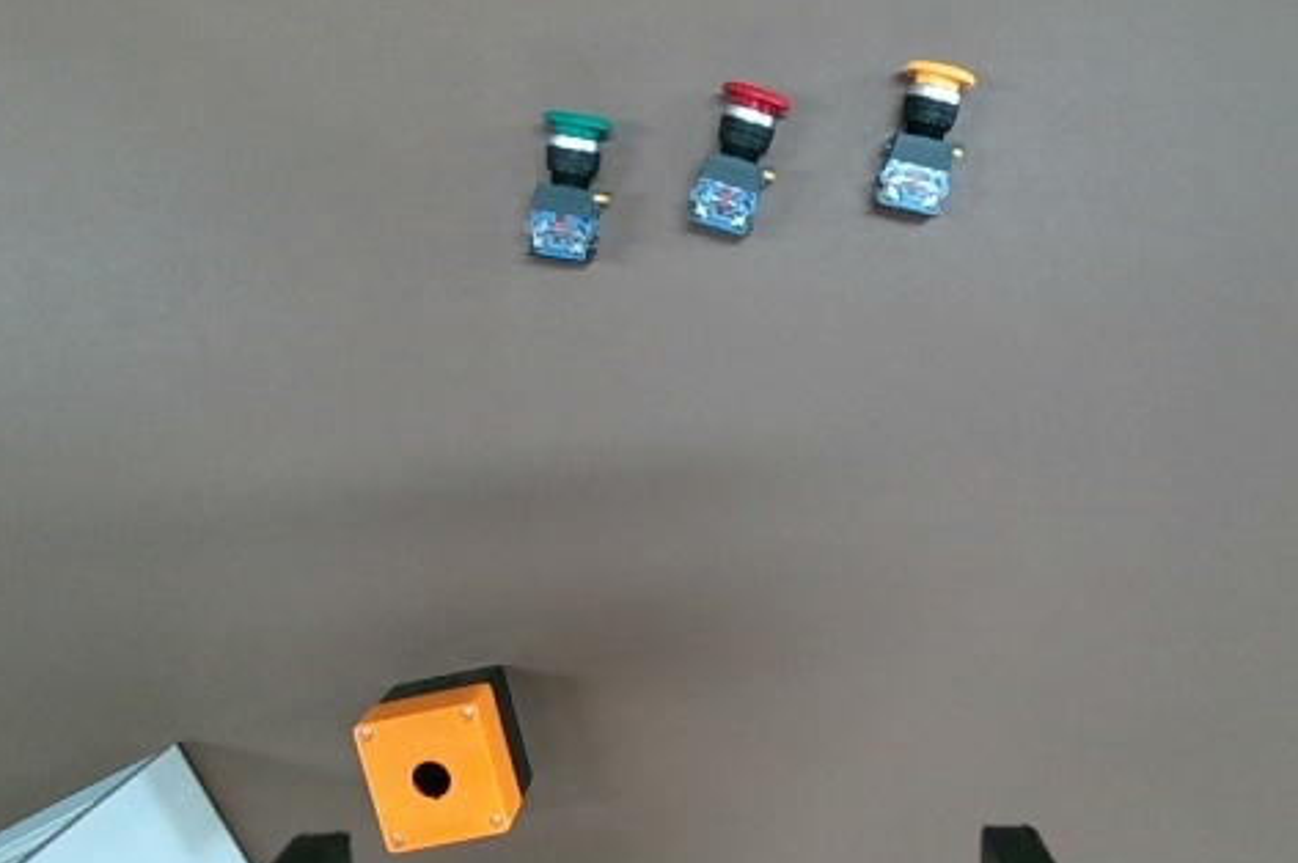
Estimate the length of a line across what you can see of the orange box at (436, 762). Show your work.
True span ≈ 8.9 cm
Edge pixels: (368, 776), (524, 744)
Span in pixels = sqrt((524 - 368)^2 + (776 - 744)^2) = 159 px
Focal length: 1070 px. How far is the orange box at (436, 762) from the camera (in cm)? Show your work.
Depth = focal length * true span / span in pixels = 1070 * 8.9 / 159 = 59.9 cm
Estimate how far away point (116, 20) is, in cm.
59.0
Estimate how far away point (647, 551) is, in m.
0.631
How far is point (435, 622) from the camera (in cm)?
64.1
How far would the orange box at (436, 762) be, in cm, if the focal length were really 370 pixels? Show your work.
Depth = focal length * true span / span in pixels = 370 * 8.9 / 159 = 20.7 cm
